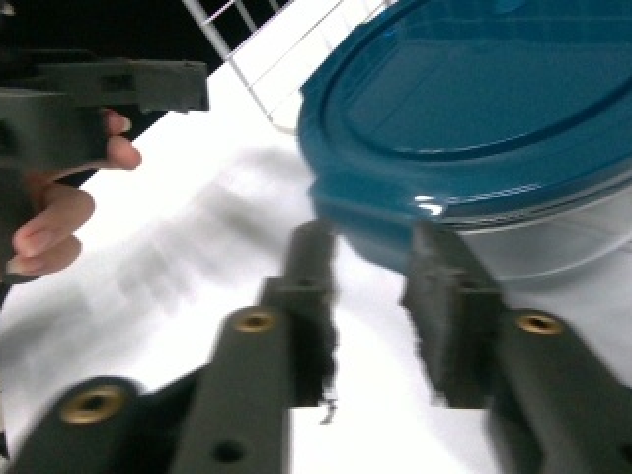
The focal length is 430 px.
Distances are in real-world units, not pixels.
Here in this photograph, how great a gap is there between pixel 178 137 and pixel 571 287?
1.247 feet

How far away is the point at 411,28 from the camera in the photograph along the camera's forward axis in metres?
0.195

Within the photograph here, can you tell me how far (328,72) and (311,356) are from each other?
15.5 centimetres

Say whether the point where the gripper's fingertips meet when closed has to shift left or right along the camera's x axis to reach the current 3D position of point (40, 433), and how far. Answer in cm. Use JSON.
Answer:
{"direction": "left", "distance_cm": 4.6}

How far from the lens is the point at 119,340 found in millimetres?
277

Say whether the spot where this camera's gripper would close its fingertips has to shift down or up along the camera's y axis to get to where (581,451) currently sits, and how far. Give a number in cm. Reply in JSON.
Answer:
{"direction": "down", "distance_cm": 1.7}

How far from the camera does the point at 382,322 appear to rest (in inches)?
7.76

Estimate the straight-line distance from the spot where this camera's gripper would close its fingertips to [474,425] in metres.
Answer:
0.087

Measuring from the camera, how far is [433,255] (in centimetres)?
8.7

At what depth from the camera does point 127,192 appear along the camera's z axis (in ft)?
1.339

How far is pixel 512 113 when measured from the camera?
5.53 inches

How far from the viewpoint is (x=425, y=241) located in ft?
0.307

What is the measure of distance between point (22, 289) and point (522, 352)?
1.408 feet

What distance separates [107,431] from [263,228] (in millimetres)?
230

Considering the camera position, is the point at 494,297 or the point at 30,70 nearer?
the point at 494,297

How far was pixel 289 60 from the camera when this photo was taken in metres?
0.431

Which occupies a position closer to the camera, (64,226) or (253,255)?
(64,226)

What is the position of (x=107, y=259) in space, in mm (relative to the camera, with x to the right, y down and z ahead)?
(-166, 18, 347)

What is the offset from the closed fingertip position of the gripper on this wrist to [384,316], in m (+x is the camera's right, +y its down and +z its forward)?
(0.019, 0.031, 0.087)

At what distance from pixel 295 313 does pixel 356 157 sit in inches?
3.73

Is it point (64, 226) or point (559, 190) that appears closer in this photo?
point (559, 190)

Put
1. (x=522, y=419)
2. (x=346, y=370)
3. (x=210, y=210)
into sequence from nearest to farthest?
(x=522, y=419), (x=346, y=370), (x=210, y=210)

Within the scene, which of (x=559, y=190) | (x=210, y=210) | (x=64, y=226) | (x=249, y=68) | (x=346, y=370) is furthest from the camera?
(x=249, y=68)

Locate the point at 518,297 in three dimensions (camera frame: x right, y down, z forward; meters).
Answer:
(0.084, 0.025, 0.175)

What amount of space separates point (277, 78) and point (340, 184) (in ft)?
0.999

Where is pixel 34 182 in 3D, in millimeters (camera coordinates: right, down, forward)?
(-144, -28, 223)

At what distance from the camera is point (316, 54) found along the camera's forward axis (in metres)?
0.410
